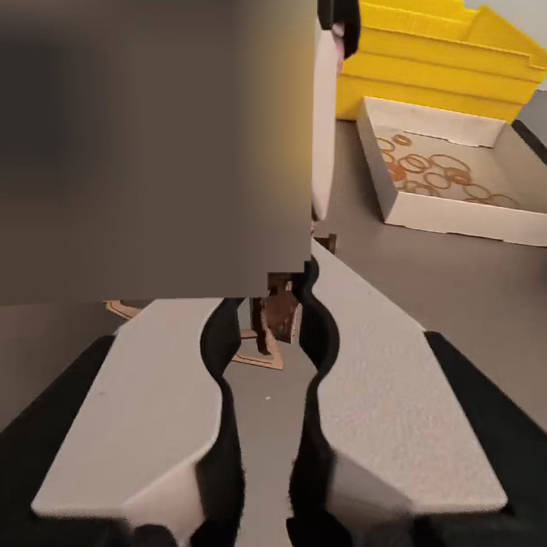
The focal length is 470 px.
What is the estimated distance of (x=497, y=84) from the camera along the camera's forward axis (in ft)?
1.644

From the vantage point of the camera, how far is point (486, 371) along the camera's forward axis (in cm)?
29.7

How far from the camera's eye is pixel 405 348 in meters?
0.091

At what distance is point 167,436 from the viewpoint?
0.073 meters

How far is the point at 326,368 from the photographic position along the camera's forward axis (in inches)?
3.51

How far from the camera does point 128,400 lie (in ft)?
0.261

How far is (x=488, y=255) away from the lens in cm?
39.2

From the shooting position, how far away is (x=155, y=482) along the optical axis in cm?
6.6
